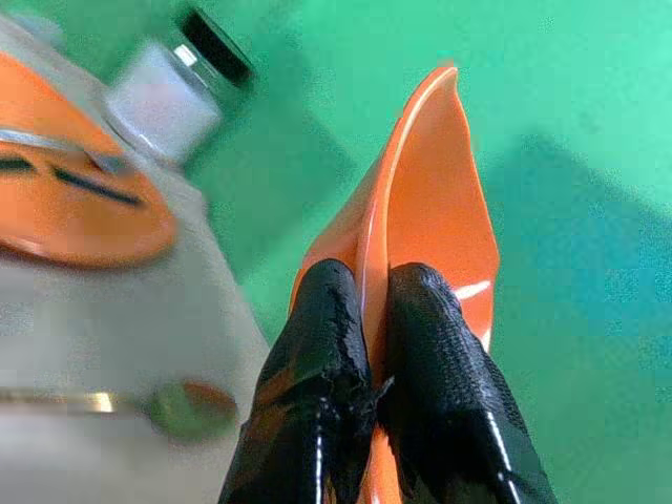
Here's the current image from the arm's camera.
<question>I'd like the distance from the camera to the point at (554, 106).
(1) 0.372 m
(2) 1.635 m
(3) 3.430 m
(4) 0.779 m</question>
<answer>(1)</answer>
<question>What's the distance from my viewpoint to the point at (135, 224)?
(1) 0.092 m
(2) 0.697 m
(3) 0.181 m
(4) 0.355 m</question>
<answer>(4)</answer>
<question>Assess if the point at (111, 345) is at a larger distance from the camera than the point at (215, 90).
(1) Yes
(2) No</question>
<answer>(2)</answer>
<question>Which of these is closer to the viewer: the point at (96, 305) or the point at (234, 294)?
(1) the point at (234, 294)
(2) the point at (96, 305)</question>
<answer>(2)</answer>
